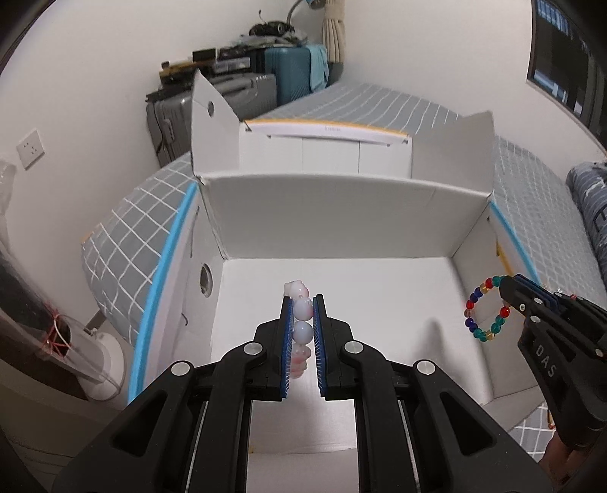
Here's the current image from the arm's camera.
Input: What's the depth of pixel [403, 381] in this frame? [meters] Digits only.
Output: 0.06
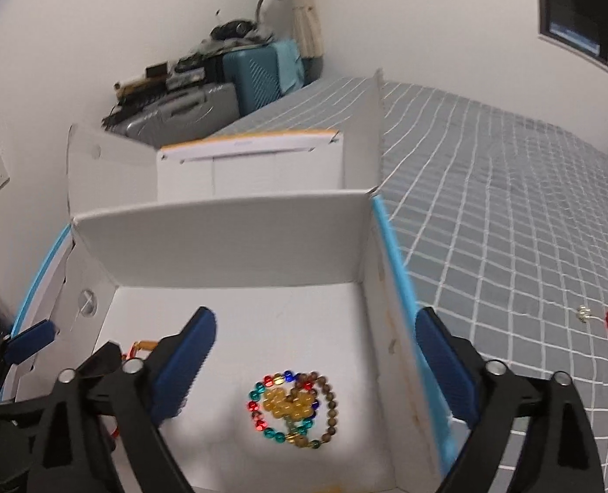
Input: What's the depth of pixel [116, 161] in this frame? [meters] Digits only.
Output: 0.31
